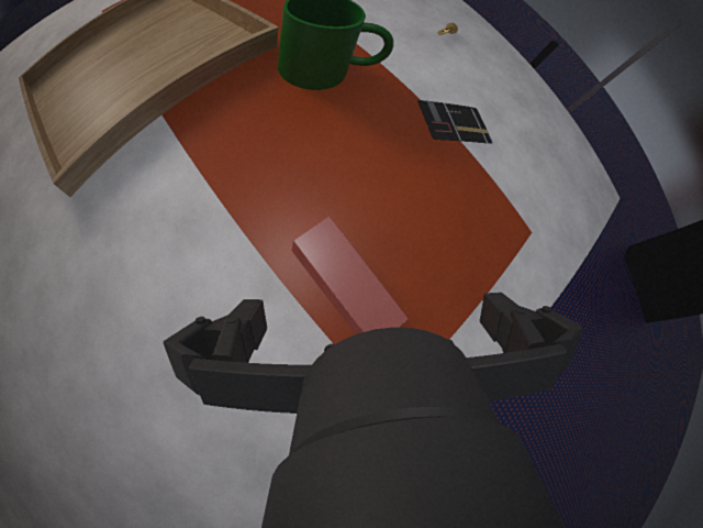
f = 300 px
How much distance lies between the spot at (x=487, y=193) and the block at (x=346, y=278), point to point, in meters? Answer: 0.182
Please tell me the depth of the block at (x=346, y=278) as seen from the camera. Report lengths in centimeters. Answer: 19.3
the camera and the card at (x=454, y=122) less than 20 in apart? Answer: Yes.
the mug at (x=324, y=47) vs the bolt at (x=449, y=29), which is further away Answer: bolt
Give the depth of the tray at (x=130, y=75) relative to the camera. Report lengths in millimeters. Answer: 207
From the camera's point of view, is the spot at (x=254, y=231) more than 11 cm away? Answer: Yes.
